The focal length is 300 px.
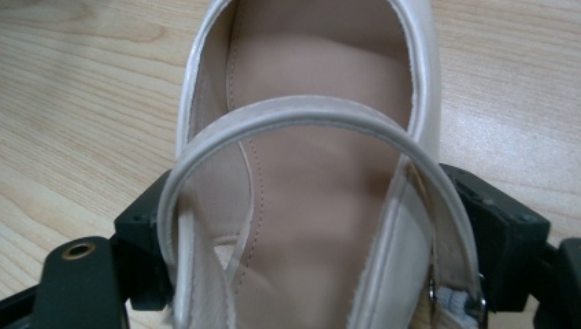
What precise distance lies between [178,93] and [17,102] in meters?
0.104

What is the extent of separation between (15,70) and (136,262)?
16.9 centimetres

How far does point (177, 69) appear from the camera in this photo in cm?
13.7

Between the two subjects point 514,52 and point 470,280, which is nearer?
point 470,280

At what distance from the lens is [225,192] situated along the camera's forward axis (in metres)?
0.096

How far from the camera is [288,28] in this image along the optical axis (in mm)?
100

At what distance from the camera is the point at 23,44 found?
0.164m

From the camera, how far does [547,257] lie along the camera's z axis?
0.062m

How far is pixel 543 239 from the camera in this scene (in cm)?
6.0

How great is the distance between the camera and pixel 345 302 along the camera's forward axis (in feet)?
0.321

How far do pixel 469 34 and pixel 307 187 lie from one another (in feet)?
0.258

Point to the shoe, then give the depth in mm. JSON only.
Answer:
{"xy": [308, 67], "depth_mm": 99}

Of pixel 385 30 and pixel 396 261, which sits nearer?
pixel 396 261

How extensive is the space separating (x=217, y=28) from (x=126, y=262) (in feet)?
0.241

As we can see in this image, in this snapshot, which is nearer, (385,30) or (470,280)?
(470,280)

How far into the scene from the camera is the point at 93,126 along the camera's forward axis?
15.0cm

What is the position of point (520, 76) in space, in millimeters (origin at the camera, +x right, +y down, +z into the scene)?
(78, -30, 100)

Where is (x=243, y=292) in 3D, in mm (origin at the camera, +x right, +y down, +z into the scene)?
(-17, 47, 109)
